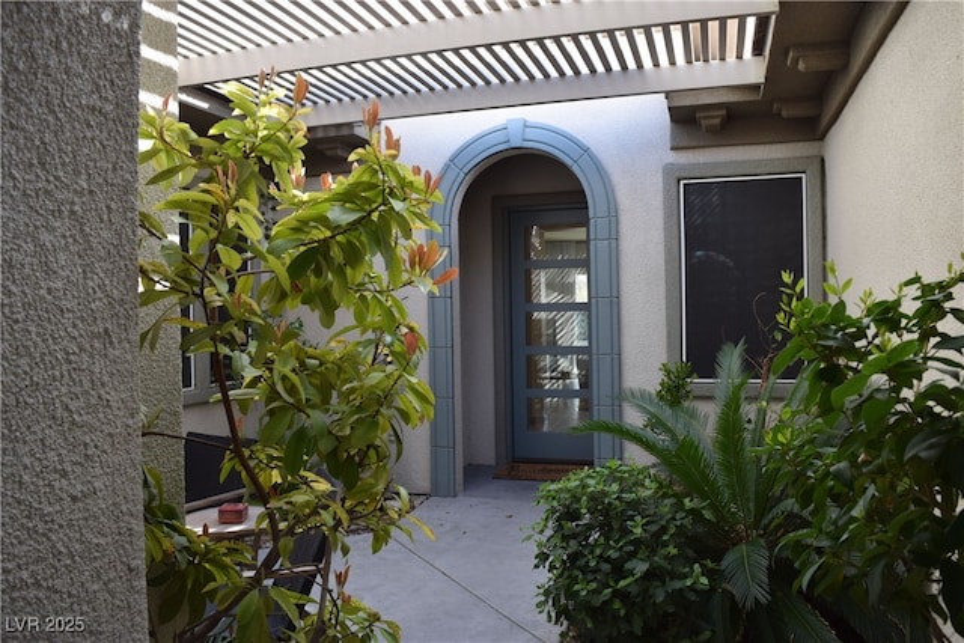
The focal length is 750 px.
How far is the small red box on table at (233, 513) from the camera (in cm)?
352.8
